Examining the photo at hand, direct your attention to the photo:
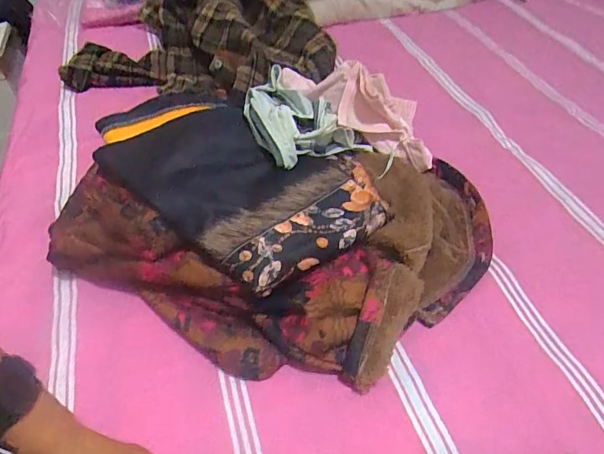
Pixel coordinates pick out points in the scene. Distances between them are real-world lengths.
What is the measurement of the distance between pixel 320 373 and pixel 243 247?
16.4 centimetres

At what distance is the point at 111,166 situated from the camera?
1.645ft

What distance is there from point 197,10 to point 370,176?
1.739 ft

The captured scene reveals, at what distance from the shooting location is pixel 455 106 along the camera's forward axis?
83.5cm

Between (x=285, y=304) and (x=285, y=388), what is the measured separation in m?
0.092

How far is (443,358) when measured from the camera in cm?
50.2

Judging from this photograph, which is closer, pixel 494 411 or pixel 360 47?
pixel 494 411

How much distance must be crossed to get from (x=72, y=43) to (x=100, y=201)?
28.19 inches

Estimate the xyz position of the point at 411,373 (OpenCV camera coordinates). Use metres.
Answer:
(0.121, 0.162, 0.488)

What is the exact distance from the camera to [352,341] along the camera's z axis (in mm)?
467

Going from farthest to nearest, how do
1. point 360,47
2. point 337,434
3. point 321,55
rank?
point 360,47
point 321,55
point 337,434

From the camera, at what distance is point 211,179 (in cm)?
51.5

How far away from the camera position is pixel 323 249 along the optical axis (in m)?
0.499

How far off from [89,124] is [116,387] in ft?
1.732

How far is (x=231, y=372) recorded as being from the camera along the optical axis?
0.480m

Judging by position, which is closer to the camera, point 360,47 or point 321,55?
point 321,55

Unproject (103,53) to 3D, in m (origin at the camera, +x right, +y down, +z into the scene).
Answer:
(-0.388, -0.339, 0.863)

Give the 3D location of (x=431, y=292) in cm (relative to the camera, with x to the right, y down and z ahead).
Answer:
(15.7, 7.9, 53.5)

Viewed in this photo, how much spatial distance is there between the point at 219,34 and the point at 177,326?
510 mm

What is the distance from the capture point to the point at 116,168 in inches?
19.62

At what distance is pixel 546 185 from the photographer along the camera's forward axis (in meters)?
0.699

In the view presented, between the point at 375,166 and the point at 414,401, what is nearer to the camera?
the point at 414,401

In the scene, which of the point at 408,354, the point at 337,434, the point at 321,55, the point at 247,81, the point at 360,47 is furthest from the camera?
the point at 360,47
